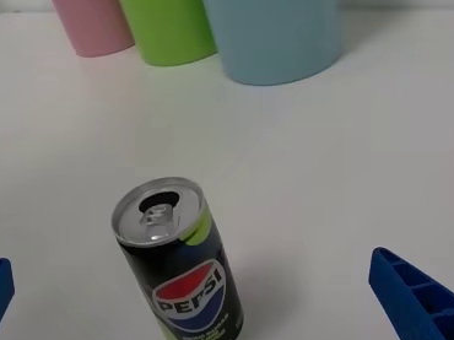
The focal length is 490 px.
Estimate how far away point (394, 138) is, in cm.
41.3
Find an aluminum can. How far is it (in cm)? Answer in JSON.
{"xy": [180, 271], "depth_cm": 24.7}
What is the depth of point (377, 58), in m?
0.535
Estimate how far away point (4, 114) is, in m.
0.677
